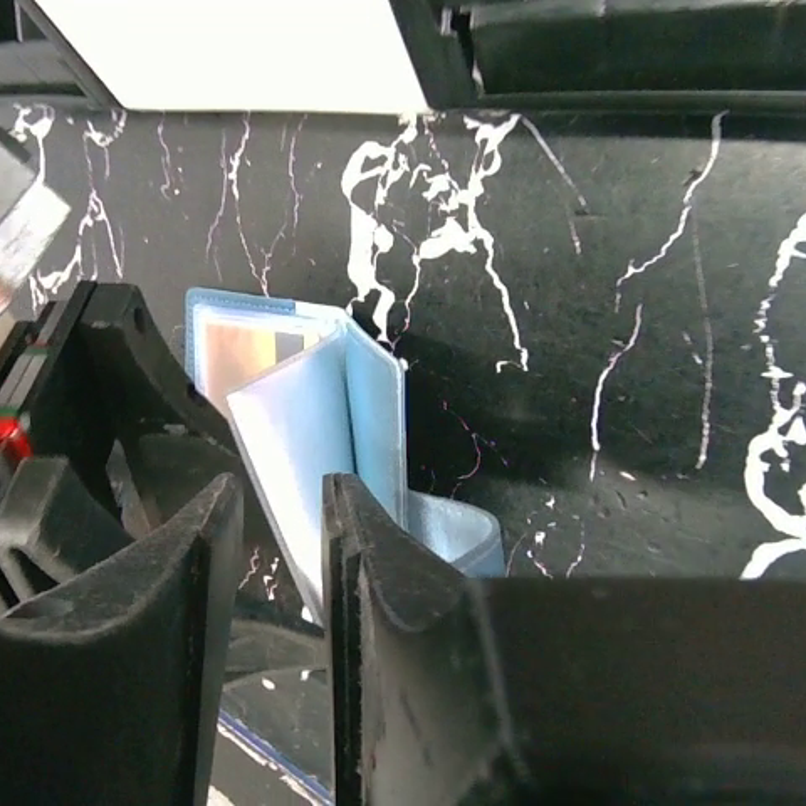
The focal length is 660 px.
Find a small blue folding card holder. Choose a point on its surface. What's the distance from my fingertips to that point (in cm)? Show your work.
Where the fingertips would meet: at (280, 483), depth ≈ 14.9 cm
Small blue folding card holder: at (309, 395), depth ≈ 21.3 cm
Forward = object depth - fingertip depth = 21.3 - 14.9 = 6.4 cm
Right of the fingertips ≈ 0.6 cm
Down from the fingertips ≈ -2.1 cm
Distance = √(forward² + right² + down²) = √(6.4² + 0.6² + (-2.1)²) = 6.8 cm
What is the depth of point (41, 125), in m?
0.315
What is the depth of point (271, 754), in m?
0.332
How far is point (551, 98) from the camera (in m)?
0.151
